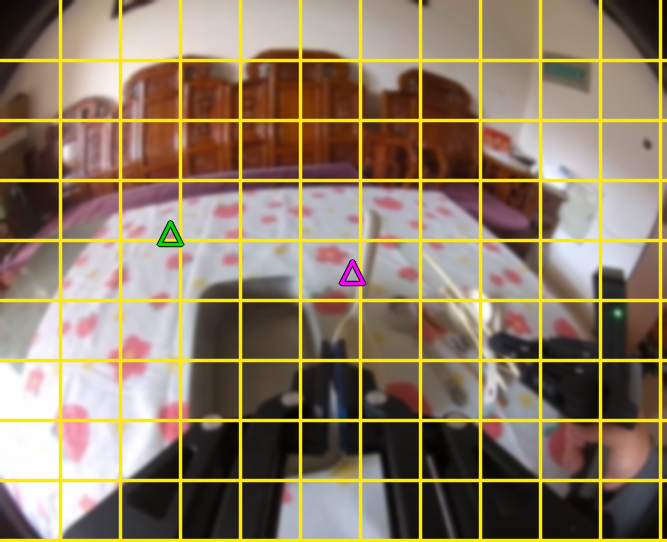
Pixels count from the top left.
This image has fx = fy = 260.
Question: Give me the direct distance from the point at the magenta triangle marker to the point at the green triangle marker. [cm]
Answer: 37.6

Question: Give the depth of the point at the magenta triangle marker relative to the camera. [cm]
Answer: 39.3

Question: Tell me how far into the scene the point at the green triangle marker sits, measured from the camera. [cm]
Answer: 44.2

